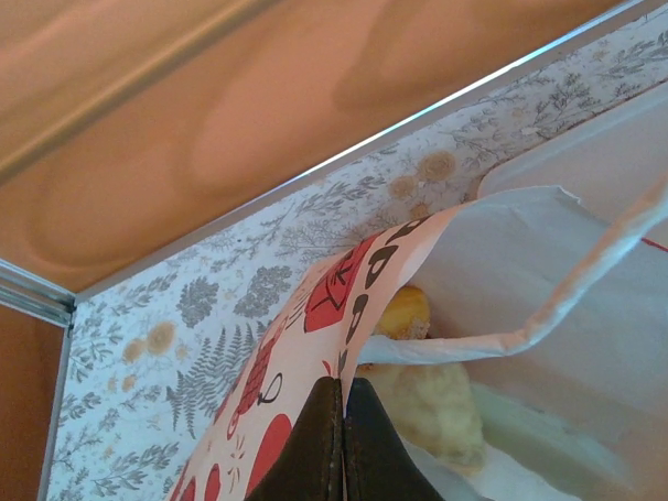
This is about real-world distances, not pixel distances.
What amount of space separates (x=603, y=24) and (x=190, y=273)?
0.533 meters

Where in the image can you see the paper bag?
(311, 317)

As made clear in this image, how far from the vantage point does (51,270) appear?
59.1 centimetres

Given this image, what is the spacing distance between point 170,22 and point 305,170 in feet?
0.730

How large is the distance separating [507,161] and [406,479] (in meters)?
0.398

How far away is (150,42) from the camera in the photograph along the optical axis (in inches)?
15.59

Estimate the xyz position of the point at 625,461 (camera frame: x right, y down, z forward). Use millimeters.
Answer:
(175, 127, 255)

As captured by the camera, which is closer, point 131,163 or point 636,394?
point 636,394

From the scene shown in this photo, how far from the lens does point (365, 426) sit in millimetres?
69

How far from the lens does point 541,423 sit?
0.266 metres

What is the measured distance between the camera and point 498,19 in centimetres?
45.0

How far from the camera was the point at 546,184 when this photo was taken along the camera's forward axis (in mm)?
371

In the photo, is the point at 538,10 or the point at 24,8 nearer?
the point at 24,8

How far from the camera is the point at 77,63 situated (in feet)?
1.295

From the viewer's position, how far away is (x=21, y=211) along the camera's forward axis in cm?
50.5

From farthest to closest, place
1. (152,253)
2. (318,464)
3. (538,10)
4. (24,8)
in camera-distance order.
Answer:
1. (152,253)
2. (538,10)
3. (24,8)
4. (318,464)

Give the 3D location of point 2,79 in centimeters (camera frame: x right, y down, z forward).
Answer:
(-30.4, -15.7, 39.0)

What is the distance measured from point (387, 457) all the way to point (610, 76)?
47.1 centimetres
